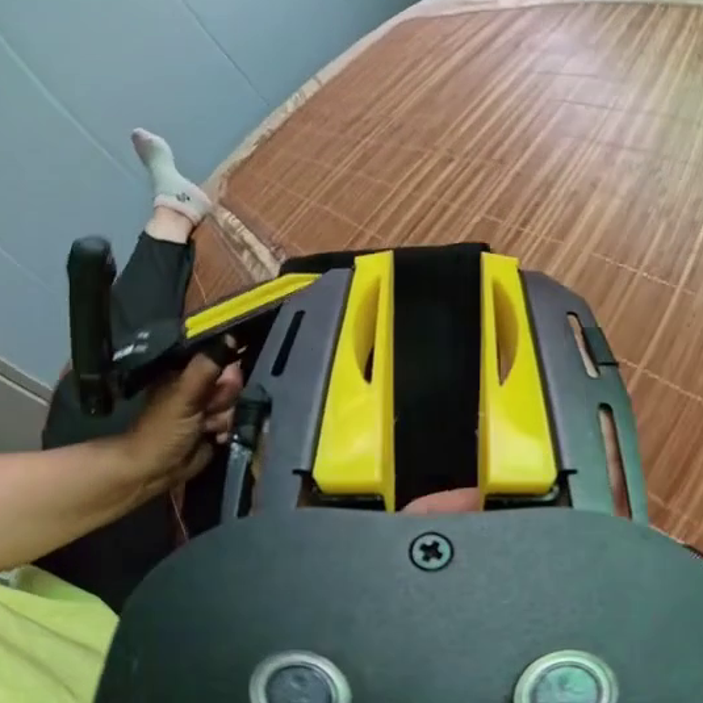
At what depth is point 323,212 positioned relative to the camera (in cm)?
40.7

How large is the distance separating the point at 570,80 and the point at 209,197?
0.642 m

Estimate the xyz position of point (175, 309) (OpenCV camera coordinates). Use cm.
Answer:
(-26.6, -5.2, 52.8)

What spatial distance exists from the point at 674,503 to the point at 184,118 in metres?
1.396

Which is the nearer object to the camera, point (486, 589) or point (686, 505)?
point (486, 589)

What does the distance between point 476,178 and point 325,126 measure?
0.353 m

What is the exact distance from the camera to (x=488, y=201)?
26.8 cm

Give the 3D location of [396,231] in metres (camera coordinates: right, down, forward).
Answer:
(0.039, -0.109, 0.321)

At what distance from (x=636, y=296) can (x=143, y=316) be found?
0.565 m

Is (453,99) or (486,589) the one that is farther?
(453,99)

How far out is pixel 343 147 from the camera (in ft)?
1.492

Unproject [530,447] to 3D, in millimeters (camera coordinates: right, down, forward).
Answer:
(33, 20, 64)

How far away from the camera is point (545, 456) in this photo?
62 mm

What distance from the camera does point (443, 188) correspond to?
307 millimetres

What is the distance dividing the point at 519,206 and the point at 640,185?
0.097 meters

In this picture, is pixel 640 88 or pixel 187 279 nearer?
pixel 640 88

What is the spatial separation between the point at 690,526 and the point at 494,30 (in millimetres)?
641

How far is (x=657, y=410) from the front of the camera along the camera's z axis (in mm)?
147

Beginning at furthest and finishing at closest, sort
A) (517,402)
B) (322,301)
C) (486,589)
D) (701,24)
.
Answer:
(701,24)
(322,301)
(517,402)
(486,589)

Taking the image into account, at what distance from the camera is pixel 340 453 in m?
0.071

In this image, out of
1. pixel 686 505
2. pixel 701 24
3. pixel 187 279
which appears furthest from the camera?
pixel 187 279

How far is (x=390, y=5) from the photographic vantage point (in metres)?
0.997

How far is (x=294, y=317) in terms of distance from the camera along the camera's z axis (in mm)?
98
